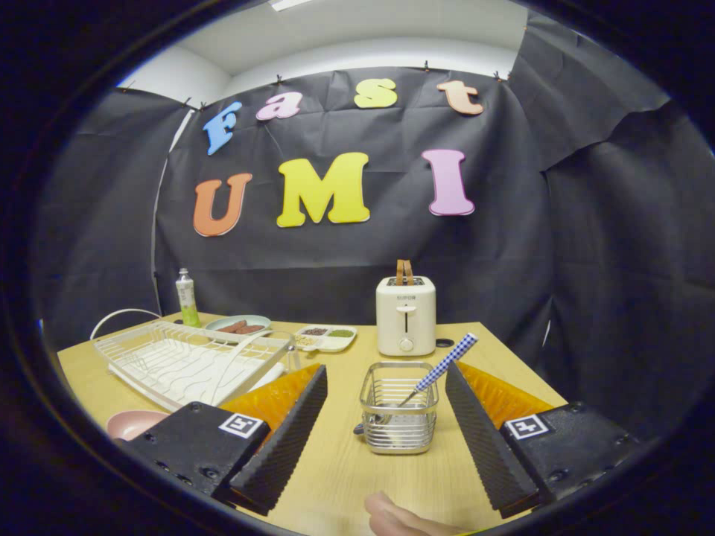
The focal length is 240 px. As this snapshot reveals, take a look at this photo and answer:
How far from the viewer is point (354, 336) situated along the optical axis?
0.560m

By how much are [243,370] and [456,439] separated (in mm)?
366

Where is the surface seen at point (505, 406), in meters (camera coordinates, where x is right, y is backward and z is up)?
(0.065, -0.076, -0.074)

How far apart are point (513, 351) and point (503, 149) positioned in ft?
3.033

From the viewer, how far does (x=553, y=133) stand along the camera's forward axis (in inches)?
19.93

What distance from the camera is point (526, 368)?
0.315 m

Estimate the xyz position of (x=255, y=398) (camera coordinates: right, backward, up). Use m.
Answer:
(-0.055, -0.096, -0.074)

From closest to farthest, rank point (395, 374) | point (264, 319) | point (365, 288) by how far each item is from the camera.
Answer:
1. point (395, 374)
2. point (264, 319)
3. point (365, 288)

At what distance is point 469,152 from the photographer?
0.724 metres

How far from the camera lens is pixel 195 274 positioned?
2.885 ft

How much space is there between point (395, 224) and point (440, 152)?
0.362 meters

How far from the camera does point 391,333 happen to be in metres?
0.447

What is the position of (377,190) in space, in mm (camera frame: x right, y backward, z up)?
(61, -784, 303)

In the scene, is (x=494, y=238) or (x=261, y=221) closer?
(x=494, y=238)

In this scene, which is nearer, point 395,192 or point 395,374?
point 395,374

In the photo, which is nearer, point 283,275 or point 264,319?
point 264,319

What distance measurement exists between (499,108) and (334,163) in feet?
2.621

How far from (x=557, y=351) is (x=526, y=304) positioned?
25.9 centimetres

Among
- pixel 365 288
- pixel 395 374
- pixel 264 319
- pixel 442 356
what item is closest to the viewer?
pixel 395 374

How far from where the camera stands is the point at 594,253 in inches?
17.18

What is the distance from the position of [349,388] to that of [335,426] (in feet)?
0.330

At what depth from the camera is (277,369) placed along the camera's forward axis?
0.372 meters

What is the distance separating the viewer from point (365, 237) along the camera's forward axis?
790 mm
